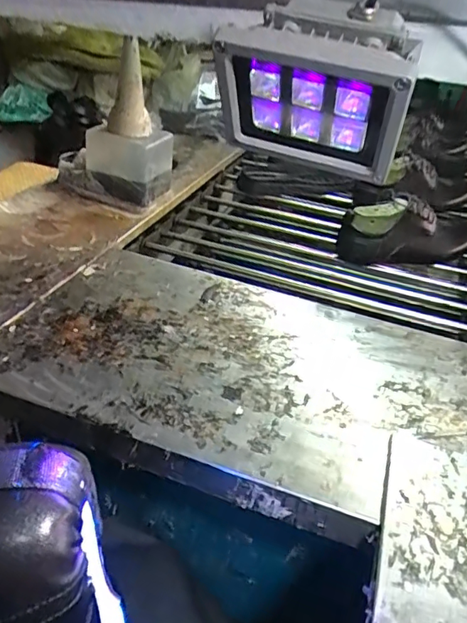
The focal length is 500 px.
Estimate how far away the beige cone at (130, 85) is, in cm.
78.7
